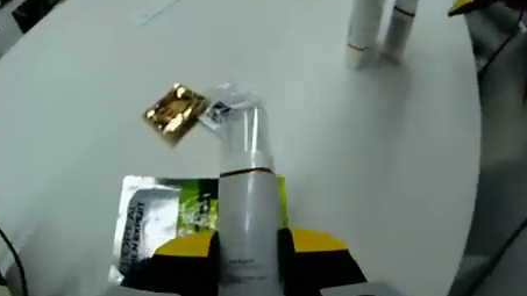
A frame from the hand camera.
Measured from the camera, the gold sachet @ (173, 115) is 279 mm away.
A grasp on the gold sachet @ (173, 115) requires a jaw opening of about 63 mm.
